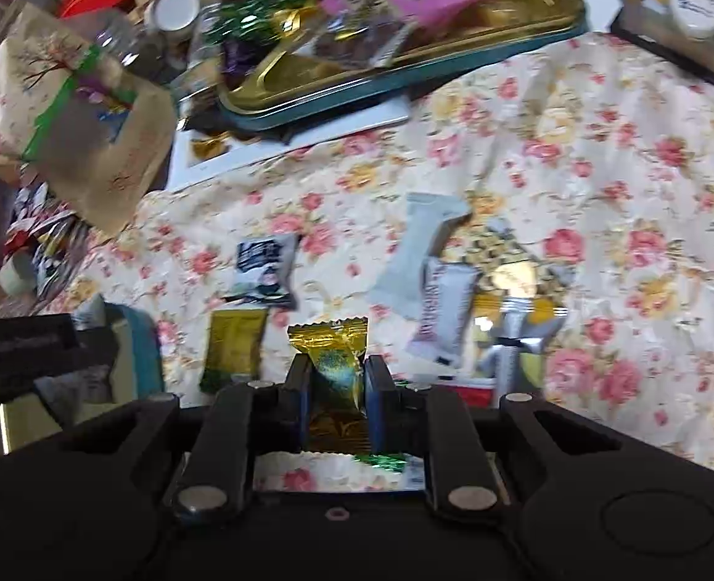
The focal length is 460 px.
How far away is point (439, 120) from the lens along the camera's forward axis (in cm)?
30.5

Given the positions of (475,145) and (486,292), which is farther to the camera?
(475,145)

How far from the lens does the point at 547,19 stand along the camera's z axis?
266 millimetres

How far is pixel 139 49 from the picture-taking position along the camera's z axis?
38.6 cm

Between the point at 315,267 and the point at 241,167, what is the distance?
0.112 m

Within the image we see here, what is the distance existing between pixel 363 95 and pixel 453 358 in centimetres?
19.2

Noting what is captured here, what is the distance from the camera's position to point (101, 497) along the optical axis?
0.171ft

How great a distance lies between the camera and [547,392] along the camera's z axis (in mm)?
246

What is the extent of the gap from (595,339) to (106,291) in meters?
0.409

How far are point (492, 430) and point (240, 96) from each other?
306 mm

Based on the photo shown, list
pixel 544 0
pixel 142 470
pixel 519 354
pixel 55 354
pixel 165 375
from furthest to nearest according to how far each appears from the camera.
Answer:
pixel 165 375
pixel 544 0
pixel 519 354
pixel 55 354
pixel 142 470

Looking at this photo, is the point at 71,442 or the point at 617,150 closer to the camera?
the point at 71,442

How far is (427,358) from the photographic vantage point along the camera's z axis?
27.9 centimetres

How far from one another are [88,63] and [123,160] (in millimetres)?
110

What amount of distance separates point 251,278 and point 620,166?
264 mm

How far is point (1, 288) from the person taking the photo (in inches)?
17.85

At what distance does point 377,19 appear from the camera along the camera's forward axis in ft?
0.889

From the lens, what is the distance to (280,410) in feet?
0.316

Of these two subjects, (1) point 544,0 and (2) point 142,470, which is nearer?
(2) point 142,470

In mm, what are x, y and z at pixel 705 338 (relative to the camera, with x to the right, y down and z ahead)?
(206, 33, 214)

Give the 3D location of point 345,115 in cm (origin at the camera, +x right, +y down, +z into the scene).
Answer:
(-0.8, -13.2, 33.1)

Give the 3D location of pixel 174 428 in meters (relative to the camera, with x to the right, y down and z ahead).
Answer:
(-0.035, 0.027, 0.082)

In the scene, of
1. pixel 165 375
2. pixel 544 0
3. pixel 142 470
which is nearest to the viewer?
pixel 142 470
